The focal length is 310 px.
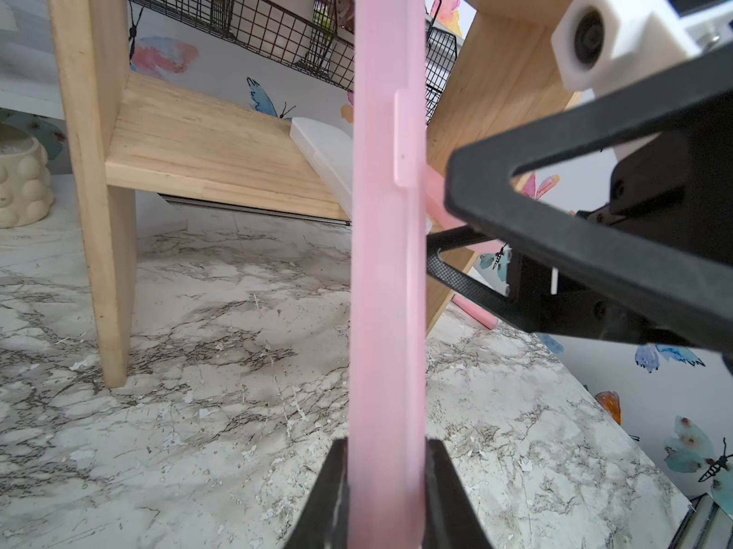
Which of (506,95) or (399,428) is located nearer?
(399,428)

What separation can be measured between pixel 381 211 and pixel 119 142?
0.223m

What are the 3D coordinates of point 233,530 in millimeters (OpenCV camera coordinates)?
(-107, 195, 254)

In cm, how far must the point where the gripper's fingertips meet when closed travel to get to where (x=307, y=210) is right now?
20.9

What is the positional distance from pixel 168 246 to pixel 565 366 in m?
0.817

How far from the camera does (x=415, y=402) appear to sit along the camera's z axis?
73 mm

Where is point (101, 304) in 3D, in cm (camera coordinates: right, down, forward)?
(-20.0, 2.1, 24.5)

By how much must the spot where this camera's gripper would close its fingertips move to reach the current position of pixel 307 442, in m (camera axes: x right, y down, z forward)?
(-0.067, 0.115, 0.233)

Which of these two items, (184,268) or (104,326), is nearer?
(104,326)

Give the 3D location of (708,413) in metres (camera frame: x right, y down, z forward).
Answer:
(0.589, 0.224, 0.492)

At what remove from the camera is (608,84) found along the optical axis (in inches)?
4.65

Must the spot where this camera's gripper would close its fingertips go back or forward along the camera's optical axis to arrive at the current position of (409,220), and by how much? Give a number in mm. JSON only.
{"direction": "back", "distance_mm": 17}

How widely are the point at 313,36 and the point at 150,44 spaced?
0.843ft

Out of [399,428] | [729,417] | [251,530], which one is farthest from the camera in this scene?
[729,417]

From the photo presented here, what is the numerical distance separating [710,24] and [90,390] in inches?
17.81

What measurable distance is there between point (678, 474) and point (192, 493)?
776 millimetres

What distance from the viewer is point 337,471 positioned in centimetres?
7.8

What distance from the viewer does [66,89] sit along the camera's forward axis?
16.7 cm

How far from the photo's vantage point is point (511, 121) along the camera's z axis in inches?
14.51

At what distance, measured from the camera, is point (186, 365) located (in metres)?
0.345

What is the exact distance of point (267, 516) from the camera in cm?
26.8

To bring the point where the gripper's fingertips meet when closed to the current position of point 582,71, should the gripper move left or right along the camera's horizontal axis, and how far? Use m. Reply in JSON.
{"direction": "right", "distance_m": 0.083}

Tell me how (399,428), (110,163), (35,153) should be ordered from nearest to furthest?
(399,428)
(110,163)
(35,153)

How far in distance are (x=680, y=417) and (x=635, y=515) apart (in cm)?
23.7

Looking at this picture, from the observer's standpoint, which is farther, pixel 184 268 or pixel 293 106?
pixel 293 106

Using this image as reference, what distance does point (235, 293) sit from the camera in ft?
1.474

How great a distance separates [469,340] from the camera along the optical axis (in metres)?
0.569
